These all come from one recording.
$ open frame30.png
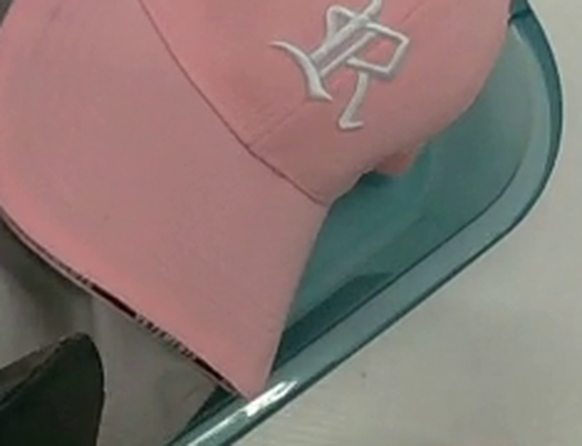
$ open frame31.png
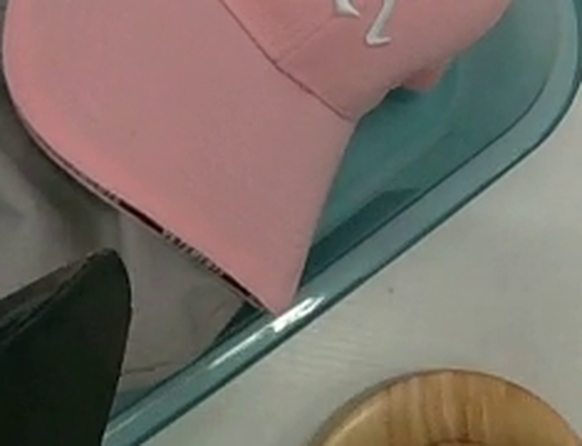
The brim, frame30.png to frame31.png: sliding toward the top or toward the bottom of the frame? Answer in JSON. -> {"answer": "toward the top"}
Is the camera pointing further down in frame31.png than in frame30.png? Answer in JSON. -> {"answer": "yes"}
